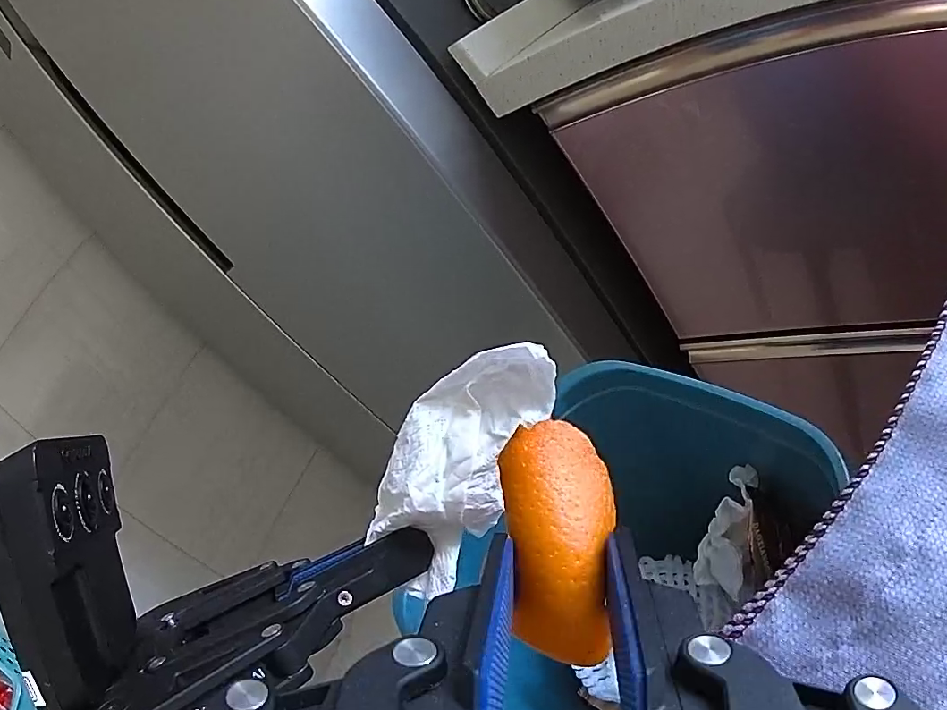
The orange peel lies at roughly 5 inches from the camera.
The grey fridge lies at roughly 17 inches from the camera.
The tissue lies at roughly 7 inches from the camera.
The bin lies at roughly 11 inches from the camera.
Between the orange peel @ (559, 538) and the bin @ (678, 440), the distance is 7 inches.
